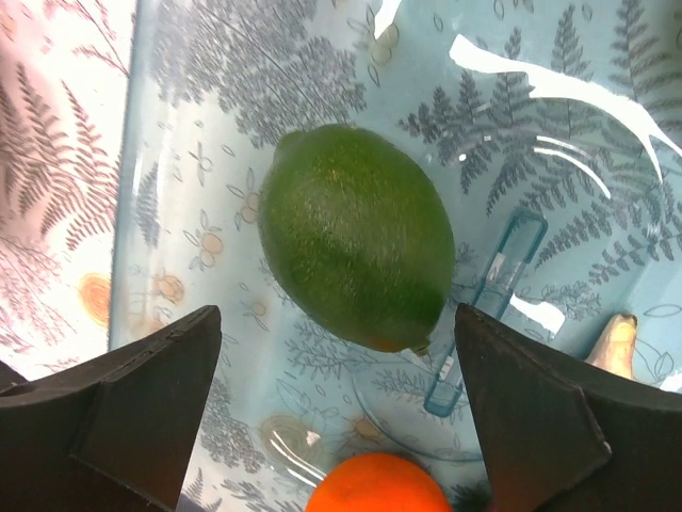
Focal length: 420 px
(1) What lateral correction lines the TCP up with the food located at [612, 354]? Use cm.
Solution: Right 10.7 centimetres
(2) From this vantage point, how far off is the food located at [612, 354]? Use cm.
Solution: 16.1 centimetres
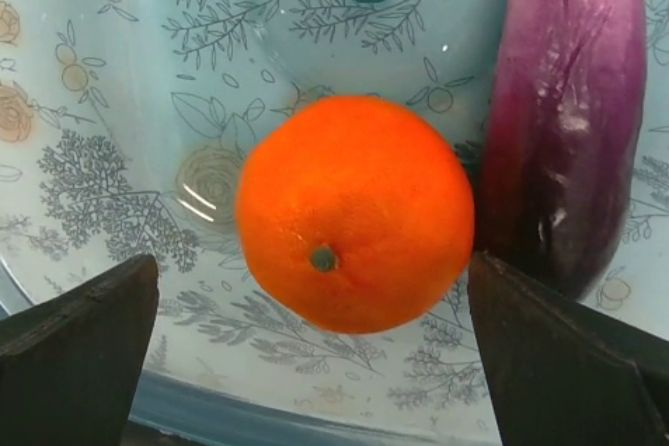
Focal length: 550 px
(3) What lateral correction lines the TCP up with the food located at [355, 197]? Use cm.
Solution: Right 1.1 centimetres
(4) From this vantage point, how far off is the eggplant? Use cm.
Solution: 14.6 centimetres
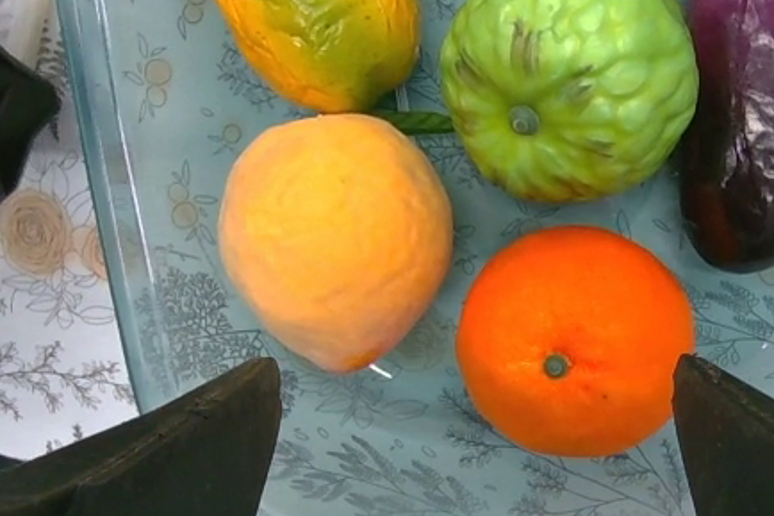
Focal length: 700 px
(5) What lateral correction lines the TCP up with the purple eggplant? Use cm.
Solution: Right 8.0 centimetres
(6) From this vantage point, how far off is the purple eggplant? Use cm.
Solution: 20.2 centimetres
